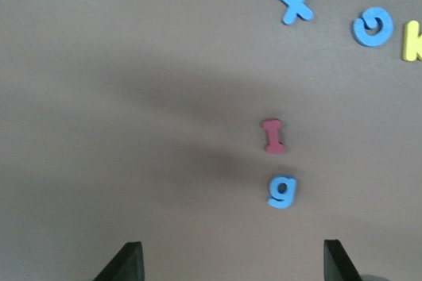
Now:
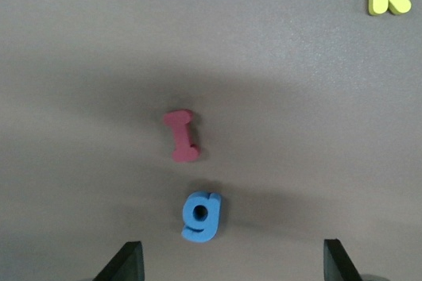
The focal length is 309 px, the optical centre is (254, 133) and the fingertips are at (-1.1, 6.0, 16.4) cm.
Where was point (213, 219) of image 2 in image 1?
[291, 193]
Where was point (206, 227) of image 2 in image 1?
[285, 198]
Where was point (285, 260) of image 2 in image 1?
[339, 226]
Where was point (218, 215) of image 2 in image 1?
[294, 191]
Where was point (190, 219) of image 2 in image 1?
[274, 192]
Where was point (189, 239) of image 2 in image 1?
[272, 205]
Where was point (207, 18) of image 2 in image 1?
[295, 60]
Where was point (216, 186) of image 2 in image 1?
[294, 171]
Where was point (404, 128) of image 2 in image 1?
out of view
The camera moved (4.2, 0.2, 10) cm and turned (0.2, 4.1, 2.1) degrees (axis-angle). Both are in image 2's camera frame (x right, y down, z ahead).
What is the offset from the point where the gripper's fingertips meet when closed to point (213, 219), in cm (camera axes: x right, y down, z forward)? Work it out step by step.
In image 1: (291, 193)
Lens distortion: small
Without the rotation = (291, 193) rotated by (-0.2, -4.1, -2.1) degrees = (271, 193)
Shift in x = 271 − 213 = 58 px
Pixels from centre = 271 − 254 = 17 px
Depth = (focal length × move right − pixels from centre × move ahead) / shift = (309 × 4.2 − 17 × 10) / 58 = (1297.8 − 170) / 58 = 1127.8 / 58 = 19.4 cm
Right of the camera = (x − centre x) × depth / focal length = (213 − 254) × 19.4 / 309 = -2.6 cm
Down from the camera = (y − centre y) × depth / focal length = (219 − 133) × 19.4 / 309 = 5.4 cm
From the fingertips = (right, down, depth) − fingertips = (-2.6, 5.4, 19.4) − (-1.1, 6.0, 16.4) = (-1.5, -0.6, 3.0) cm
Would closing now pinch that exact spot? no
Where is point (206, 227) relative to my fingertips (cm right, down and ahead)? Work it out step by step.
In image 1: (285, 198)
Lens distortion: small
Without the rotation = (285, 198) rotated by (-0.2, -4.1, -2.1) degrees = (265, 198)
Shift in x = 265 − 206 = 59 px
Pixels from centre = 265 − 254 = 11 px
Depth = (focal length × move right − pixels from centre × move ahead) / shift = (309 × 4.2 − 11 × 10) / 59 = (1297.8 − 110) / 59 = 1187.8 / 59 = 20.1 cm
Right of the camera = (x − centre x) × depth / focal length = (206 − 254) × 20.1 / 309 = -3.1 cm
Down from the camera = (y − centre y) × depth / focal length = (227 − 133) × 20.1 / 309 = 6.1 cm
From the fingertips = (right, down, depth) − fingertips = (-3.1, 6.1, 20.1) − (-1.1, 6.0, 16.4) = (-2.0, 0.1, 3.7) cm
Would closing now pinch that exact spot? no
